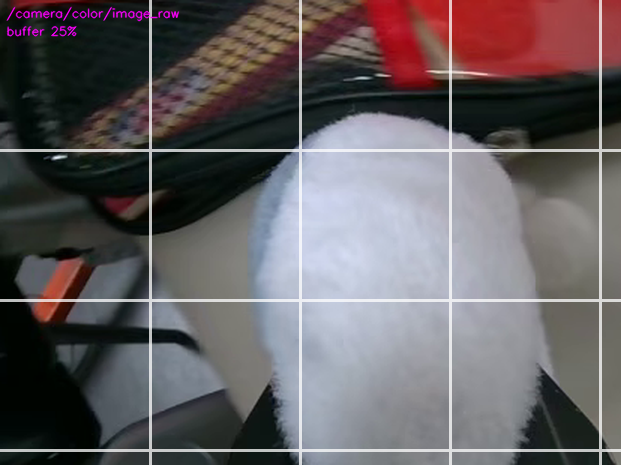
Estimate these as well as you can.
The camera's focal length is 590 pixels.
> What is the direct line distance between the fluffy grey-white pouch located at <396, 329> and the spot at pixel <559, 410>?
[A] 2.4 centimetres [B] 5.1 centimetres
A
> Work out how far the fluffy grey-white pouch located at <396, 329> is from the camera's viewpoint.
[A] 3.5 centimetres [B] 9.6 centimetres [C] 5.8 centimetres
C
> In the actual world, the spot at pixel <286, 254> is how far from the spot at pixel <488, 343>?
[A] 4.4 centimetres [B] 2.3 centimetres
B
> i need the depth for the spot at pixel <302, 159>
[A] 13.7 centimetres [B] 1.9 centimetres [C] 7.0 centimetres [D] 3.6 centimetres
C
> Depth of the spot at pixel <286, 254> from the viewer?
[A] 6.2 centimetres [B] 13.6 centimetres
A
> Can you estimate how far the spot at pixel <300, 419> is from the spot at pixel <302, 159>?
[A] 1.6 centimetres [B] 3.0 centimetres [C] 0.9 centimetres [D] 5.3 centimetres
B
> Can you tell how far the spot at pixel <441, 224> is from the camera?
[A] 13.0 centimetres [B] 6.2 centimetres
B
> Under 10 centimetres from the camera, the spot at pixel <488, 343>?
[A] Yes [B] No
A
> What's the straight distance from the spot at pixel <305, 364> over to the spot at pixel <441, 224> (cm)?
2.0 centimetres
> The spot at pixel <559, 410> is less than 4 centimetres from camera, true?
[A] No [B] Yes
A
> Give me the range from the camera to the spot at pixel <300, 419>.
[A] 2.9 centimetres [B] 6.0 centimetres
B
